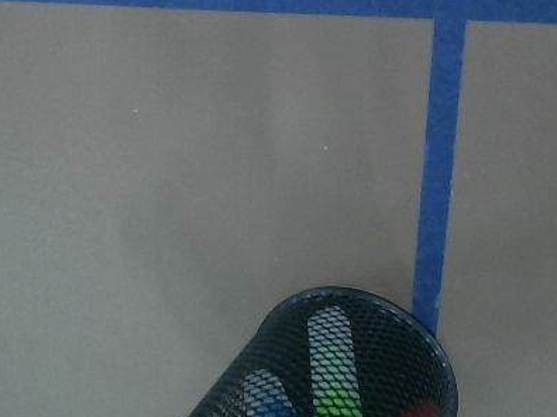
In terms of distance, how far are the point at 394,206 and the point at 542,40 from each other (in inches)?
2.86

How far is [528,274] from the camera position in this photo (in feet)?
0.71

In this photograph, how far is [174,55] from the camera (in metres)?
0.24

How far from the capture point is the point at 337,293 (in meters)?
0.24

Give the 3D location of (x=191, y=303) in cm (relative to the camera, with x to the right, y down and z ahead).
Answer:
(-3.6, 3.9, 27.4)

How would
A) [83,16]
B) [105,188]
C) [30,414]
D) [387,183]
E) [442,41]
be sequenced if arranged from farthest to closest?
[30,414] > [105,188] > [83,16] > [387,183] > [442,41]

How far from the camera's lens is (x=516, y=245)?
215mm

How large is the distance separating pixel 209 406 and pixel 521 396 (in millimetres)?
115

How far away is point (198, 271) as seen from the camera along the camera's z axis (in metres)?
0.27

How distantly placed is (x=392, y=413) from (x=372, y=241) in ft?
0.21

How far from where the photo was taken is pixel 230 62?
0.762ft

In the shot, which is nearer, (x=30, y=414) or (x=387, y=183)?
(x=387, y=183)

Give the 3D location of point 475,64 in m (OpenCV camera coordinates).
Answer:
(0.062, -0.046, 0.201)

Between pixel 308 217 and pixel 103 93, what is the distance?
0.10 meters

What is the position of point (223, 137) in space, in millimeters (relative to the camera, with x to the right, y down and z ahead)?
(-21, -27, 243)

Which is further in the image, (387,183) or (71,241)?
(71,241)

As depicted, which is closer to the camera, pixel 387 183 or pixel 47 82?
pixel 387 183

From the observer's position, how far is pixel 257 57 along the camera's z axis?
0.23 m

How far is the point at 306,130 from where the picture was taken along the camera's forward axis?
0.23m

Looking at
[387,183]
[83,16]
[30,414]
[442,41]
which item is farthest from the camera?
[30,414]

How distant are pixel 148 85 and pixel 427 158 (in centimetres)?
10.9

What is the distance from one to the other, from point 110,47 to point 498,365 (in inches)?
7.30

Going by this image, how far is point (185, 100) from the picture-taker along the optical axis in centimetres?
24.4
